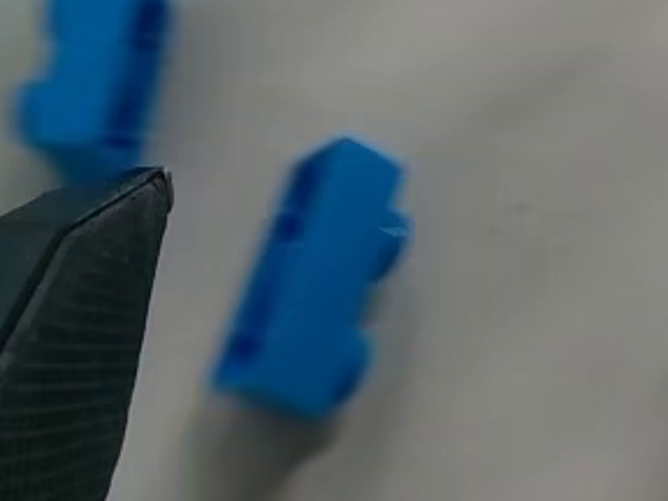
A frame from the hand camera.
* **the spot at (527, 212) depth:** 0.122 metres
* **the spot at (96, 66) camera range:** 0.123 metres
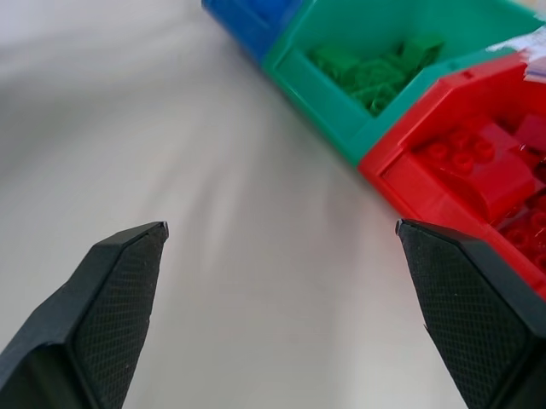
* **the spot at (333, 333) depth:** 0.167 metres
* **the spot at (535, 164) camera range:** 0.203 metres
